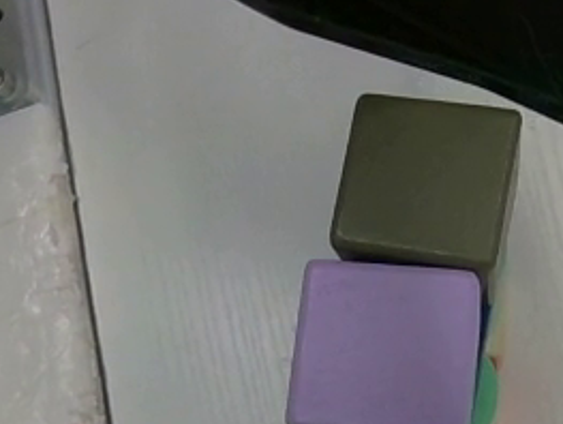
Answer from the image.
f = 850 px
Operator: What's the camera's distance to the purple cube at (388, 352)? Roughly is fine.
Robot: Somewhere near 14cm.
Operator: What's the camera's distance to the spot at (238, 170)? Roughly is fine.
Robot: Somewhere near 30cm.
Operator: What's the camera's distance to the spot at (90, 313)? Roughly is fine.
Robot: Somewhere near 30cm.
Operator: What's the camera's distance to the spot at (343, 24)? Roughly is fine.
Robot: Somewhere near 14cm.
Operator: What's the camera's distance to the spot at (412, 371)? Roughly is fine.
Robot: Somewhere near 13cm.
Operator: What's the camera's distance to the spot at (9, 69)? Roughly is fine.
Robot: Somewhere near 33cm.
